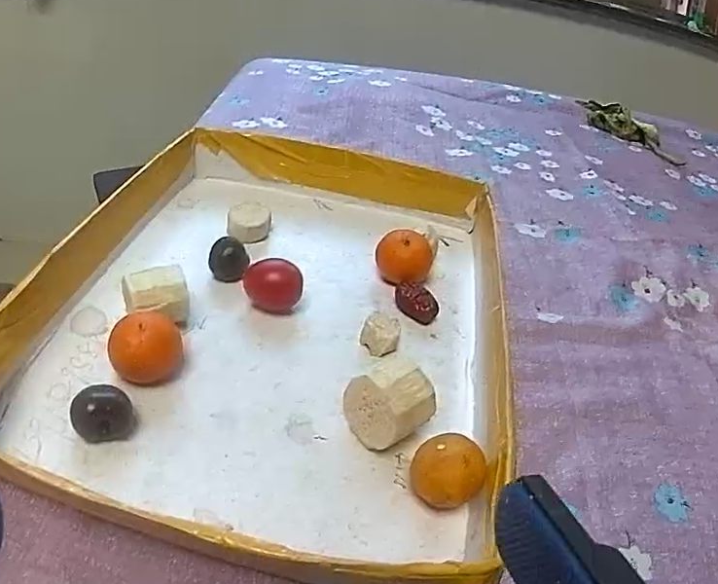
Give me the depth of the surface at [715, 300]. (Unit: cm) About 41.4 centimetres
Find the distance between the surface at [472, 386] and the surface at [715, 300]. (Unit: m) About 0.251 metres
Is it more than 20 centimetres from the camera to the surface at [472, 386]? Yep
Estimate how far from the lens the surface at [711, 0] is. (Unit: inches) About 49.8 inches
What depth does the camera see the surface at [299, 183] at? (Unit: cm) About 44.9 centimetres
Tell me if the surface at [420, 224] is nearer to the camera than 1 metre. Yep
